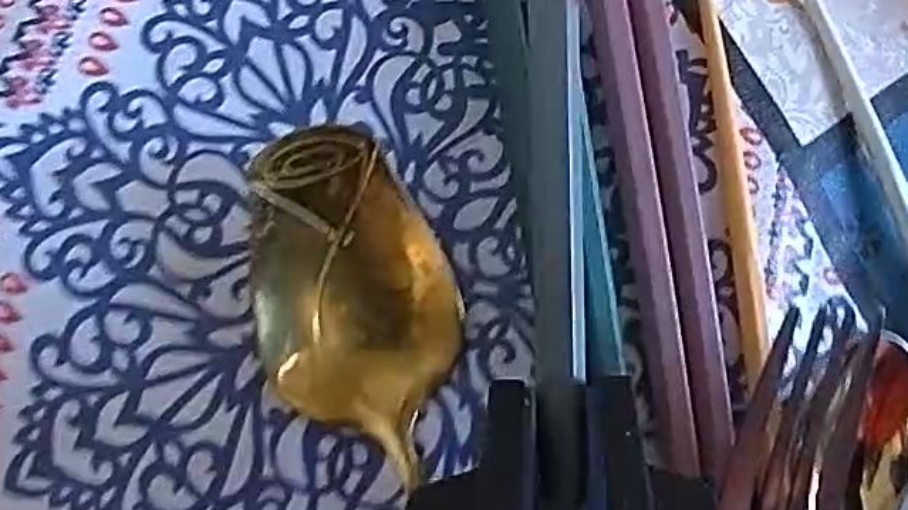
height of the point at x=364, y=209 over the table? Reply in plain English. Measured up from the table, the point at x=364, y=209 is at 0.6 inches.
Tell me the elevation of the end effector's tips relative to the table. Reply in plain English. The tool tip's height over the table is 0.6 inches.
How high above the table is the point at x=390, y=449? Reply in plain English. Relative to the table, the height of the point at x=390, y=449 is 0.0 inches.
